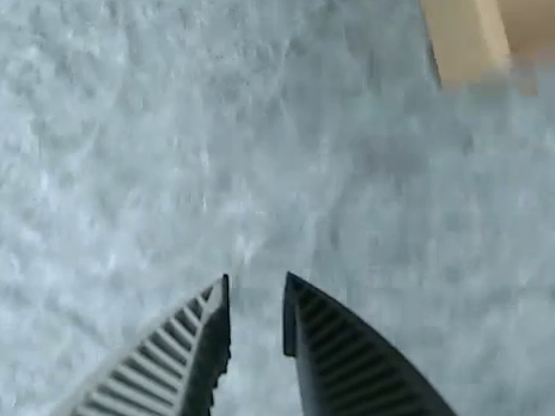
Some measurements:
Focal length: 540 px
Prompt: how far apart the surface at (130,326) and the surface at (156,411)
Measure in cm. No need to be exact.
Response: Approx. 13 cm.

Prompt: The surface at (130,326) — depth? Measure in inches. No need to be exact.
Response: Approx. 8 in.

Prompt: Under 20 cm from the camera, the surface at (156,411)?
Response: Yes.

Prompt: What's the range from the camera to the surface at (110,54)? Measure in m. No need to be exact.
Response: Approx. 0.20 m.

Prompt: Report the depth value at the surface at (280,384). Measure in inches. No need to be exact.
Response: Approx. 8 in.

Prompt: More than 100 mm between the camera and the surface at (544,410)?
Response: Yes.

